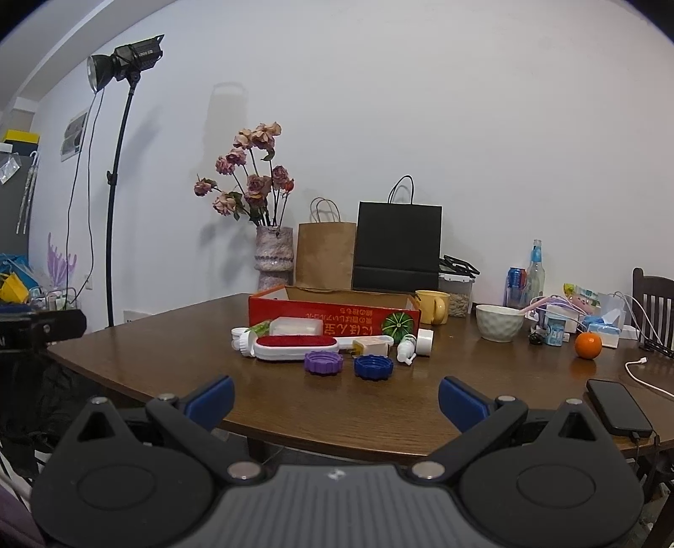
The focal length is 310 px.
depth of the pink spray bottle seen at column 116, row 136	Not visible.
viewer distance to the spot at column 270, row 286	1.023 m.
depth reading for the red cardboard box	0.582 m.
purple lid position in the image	column 323, row 363
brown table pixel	column 169, row 337
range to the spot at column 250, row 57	1.028 m.
